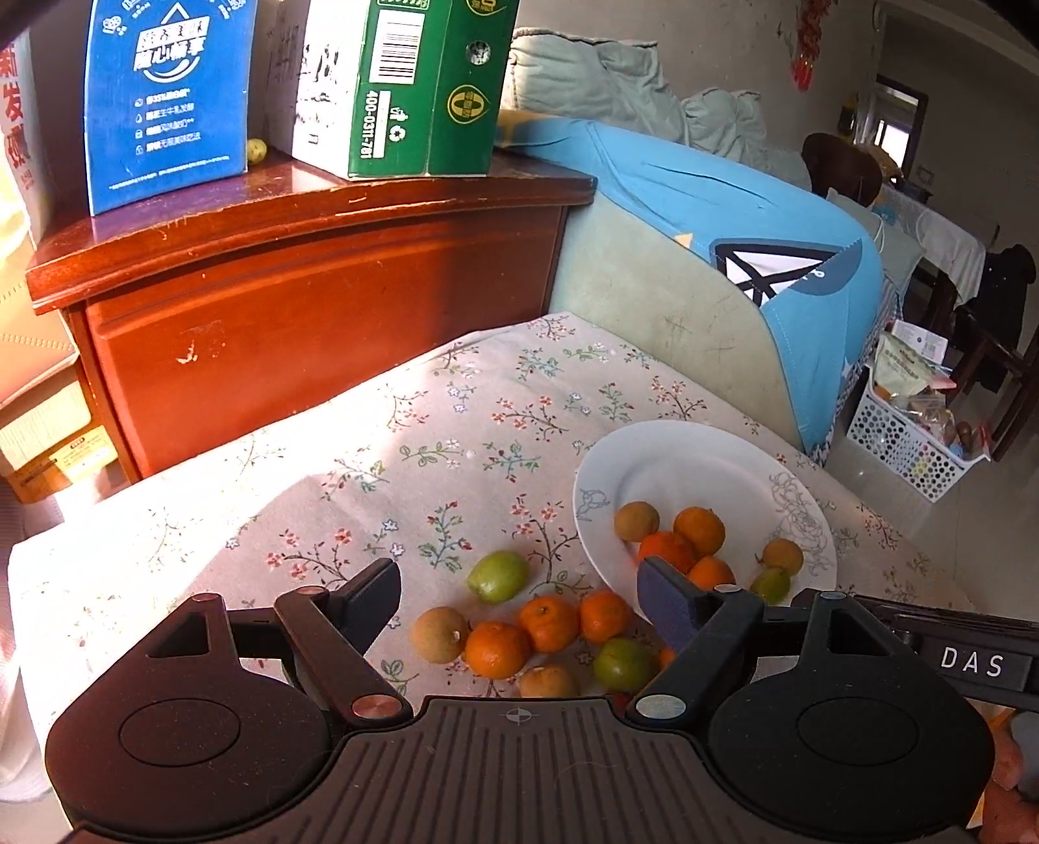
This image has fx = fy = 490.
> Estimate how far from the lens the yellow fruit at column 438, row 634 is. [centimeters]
21.7
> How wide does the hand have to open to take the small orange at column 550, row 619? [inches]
1.1
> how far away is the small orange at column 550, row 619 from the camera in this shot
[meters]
0.230
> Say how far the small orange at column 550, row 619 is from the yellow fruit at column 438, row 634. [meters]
0.055
